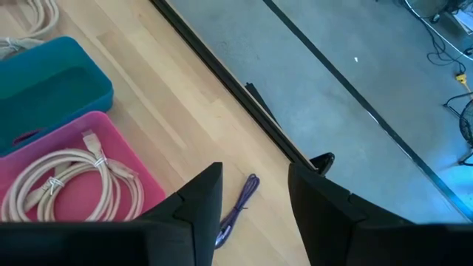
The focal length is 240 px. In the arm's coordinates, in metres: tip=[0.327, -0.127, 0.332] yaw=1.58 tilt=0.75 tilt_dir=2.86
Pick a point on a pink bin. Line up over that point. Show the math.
Pink bin: pixel (77, 198)
Spot straight below the gripper: (190, 206)
Gap right in the image ≈ -0.178 m
Gap up in the image ≈ 0.008 m
Image right, in the arm's axes = (cos(yaw), sin(yaw)) = (cos(1.58), sin(1.58)) = (-0.009, 1.000)
Image up, in the arm's axes = (-sin(yaw), cos(yaw)) = (-1.000, -0.009)
Move = gap right · image right + gap up · image up = -0.178 · (-0.009, 1.000) + 0.008 · (-1.000, -0.009) = (-0.006, -0.178) m
New position = tip + move = (0.327, -0.127) + (-0.006, -0.178) = (0.321, -0.305) m
Length of the move = √((-0.006)² + (-0.178)²) = 0.178 m
Lined up before moving (within 0.02 m)? 0.178 ≥ 0.02, so no
